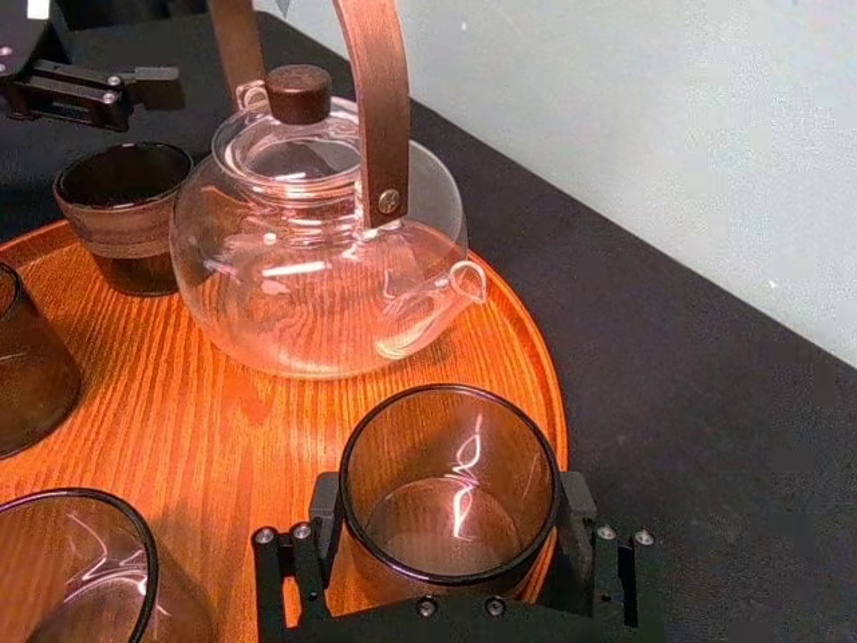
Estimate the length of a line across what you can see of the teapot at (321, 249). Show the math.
Real size ≈ 13.0 cm
Endpoints: (263, 79), (364, 372)
Size in pixels = √((364 - 263)² + (372 - 79)²) = 310 px
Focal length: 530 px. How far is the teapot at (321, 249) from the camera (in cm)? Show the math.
Depth = focal length × real size / size in pixels = 530 × 13.0 / 310 = 22.2 cm
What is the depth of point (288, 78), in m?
0.214
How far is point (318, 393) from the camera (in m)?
0.253
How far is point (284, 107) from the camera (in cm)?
21.3
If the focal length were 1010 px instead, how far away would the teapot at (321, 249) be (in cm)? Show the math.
Depth = focal length × real size / size in pixels = 1010 × 13.0 / 310 = 42.4 cm
